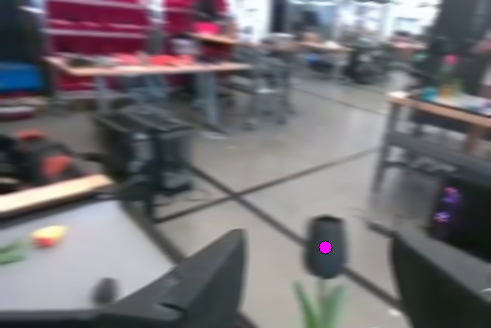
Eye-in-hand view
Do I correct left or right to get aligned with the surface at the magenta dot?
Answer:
right
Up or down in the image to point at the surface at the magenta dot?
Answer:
down
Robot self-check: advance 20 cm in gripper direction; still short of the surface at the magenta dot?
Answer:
nope
